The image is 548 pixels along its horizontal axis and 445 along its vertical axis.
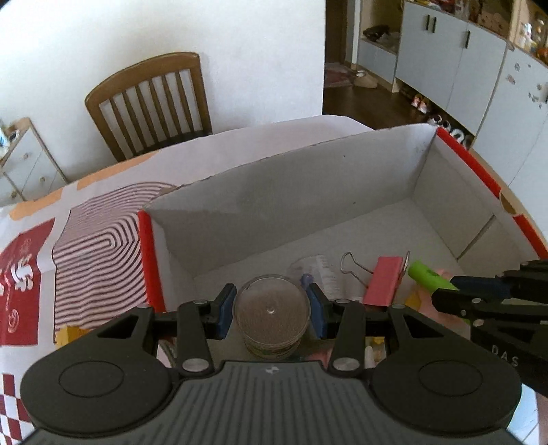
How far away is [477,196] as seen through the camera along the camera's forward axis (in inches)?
7.13

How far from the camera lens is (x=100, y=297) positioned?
0.231m

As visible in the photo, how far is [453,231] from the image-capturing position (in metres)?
0.229

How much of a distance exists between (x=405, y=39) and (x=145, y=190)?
2.345 m

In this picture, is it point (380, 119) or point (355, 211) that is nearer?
point (355, 211)

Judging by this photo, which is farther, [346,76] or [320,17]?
[346,76]

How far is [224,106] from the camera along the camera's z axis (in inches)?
38.86

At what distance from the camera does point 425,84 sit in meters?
1.570

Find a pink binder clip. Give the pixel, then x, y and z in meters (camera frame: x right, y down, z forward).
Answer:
(382, 280), at (0.095, 0.045, 0.203)

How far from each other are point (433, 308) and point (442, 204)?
0.396ft

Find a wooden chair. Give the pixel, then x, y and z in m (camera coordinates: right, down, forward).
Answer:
(150, 102), at (-0.476, -0.492, 0.845)

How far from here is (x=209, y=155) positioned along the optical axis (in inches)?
13.89

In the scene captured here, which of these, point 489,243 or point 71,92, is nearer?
point 489,243

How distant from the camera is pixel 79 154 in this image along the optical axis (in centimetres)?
87.4

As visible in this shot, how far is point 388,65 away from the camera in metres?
1.888

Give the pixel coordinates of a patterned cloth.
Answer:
(88, 245)

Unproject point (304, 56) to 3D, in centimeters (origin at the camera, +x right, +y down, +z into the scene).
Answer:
(14.3, -72.5, 90.4)

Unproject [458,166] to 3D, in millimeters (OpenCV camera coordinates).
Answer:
(181, -59, 194)

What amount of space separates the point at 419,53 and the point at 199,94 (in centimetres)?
182.1

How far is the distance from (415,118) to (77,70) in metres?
2.300

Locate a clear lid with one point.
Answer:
(271, 313)
